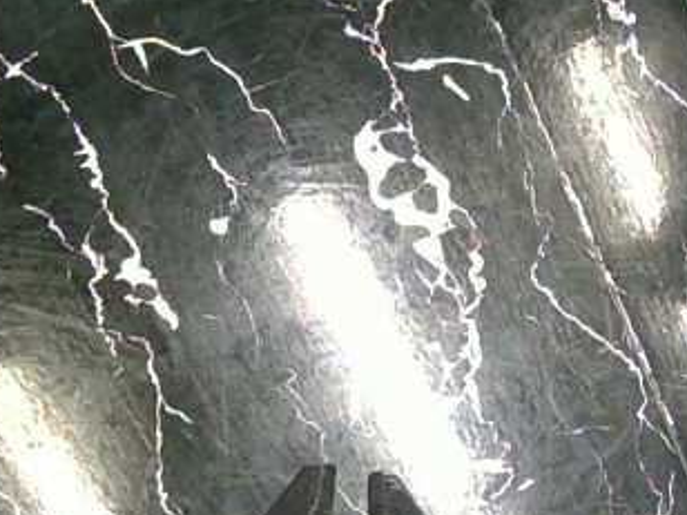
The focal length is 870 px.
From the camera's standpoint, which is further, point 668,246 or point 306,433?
point 668,246

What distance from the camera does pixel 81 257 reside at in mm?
278

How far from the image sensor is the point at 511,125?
30.3cm

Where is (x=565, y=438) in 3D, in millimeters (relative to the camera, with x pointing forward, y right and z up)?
(310, 81, -66)

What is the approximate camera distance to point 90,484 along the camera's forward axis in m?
0.28

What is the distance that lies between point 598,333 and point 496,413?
0.156 ft

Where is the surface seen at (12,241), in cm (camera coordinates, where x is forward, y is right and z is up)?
(27.4, -10.2, 0.4)

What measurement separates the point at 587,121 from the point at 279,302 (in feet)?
0.41

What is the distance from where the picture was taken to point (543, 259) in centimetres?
30.6

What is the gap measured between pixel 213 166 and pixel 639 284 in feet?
0.51

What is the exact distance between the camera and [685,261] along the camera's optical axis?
31.7 cm

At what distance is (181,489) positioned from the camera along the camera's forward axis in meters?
0.28

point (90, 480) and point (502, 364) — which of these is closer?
point (90, 480)

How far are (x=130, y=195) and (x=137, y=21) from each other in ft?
0.17

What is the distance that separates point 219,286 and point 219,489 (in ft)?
0.22

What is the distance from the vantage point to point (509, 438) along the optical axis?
305mm

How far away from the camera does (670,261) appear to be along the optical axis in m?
0.32

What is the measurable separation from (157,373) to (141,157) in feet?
0.23

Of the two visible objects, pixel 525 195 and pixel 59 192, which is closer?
pixel 59 192

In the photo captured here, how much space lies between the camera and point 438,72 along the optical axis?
0.30 m

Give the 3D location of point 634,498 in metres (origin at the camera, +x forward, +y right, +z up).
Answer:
(0.315, 0.110, -0.090)
